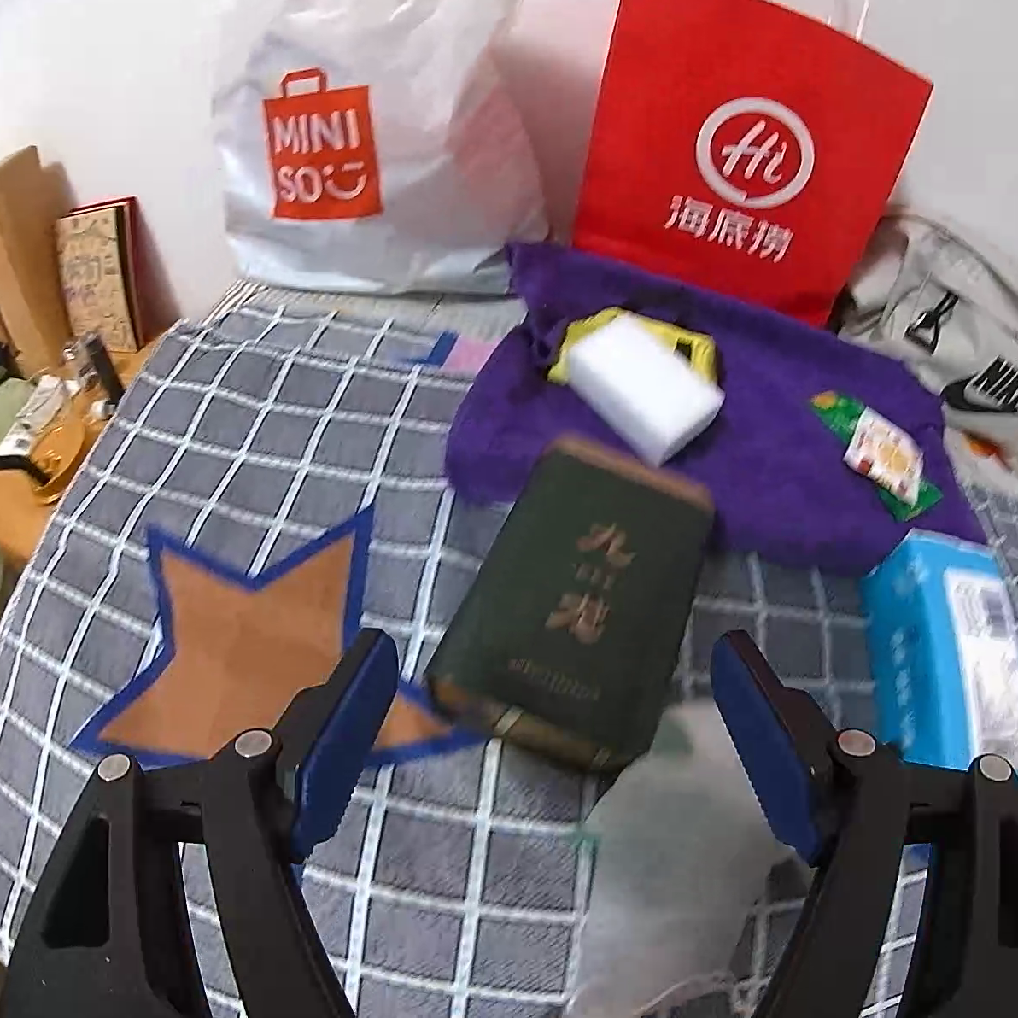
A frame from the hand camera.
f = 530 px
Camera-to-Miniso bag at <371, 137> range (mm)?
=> 231 mm.
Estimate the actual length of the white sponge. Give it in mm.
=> 81 mm.
